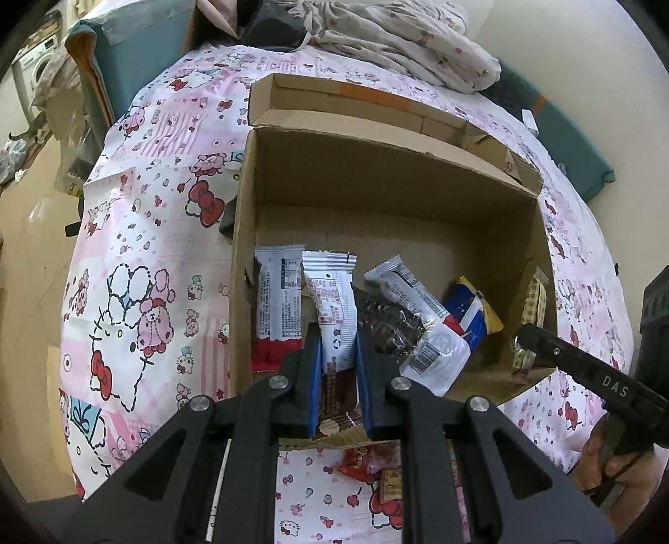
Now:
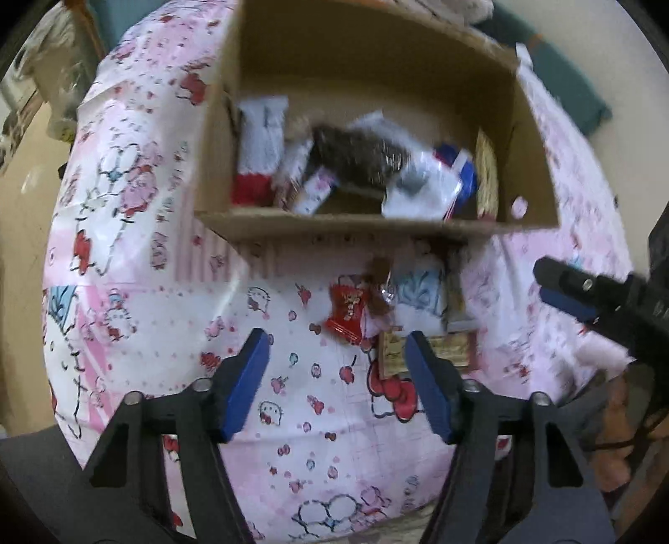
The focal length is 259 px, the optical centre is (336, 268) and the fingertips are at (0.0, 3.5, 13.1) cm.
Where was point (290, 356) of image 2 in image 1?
[307, 490]
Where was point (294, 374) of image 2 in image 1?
[309, 502]
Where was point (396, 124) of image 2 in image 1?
[412, 276]
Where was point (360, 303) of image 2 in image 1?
[368, 452]
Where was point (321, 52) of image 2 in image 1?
[341, 190]
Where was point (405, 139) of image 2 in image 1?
[420, 299]
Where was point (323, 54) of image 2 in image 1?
[343, 191]
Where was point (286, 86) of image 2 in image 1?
[302, 224]
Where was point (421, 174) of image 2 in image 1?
[433, 351]
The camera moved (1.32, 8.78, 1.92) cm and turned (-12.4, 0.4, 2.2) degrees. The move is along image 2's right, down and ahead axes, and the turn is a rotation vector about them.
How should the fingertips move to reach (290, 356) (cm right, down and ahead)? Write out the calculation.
Match in image 1: (307, 490)
Lens distortion: too large to triangulate
Depth by eye: about 17.4 cm
Right of the camera: about -3.2 cm
Down from the camera: about 6.3 cm
Offset = (right, down, depth) - fingertips = (-3.2, 6.3, 17.4) - (0.0, 3.5, 13.1) = (-3.2, 2.8, 4.3) cm
Would the fingertips close on that exact spot? no
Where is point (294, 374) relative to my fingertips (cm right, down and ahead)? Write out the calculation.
Match in image 1: (309, 502)
Lens distortion: too large to triangulate
Depth by eye: about 17.1 cm
Right of the camera: about -3.0 cm
Down from the camera: about 7.6 cm
Offset = (right, down, depth) - fingertips = (-3.0, 7.6, 17.1) - (0.0, 3.5, 13.1) = (-3.0, 4.1, 4.0) cm
Would the fingertips close on that exact spot? no
